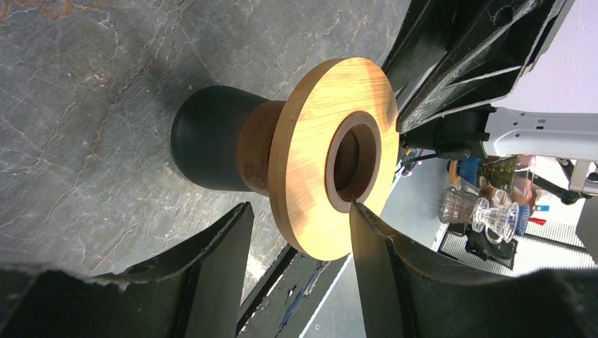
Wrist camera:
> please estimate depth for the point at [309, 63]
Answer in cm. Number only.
35.0
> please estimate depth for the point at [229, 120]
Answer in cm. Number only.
20.9
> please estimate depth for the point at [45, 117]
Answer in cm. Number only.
17.9
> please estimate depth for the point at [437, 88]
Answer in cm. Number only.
18.0
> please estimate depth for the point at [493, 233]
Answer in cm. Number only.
79.9
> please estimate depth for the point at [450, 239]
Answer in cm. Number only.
422.5
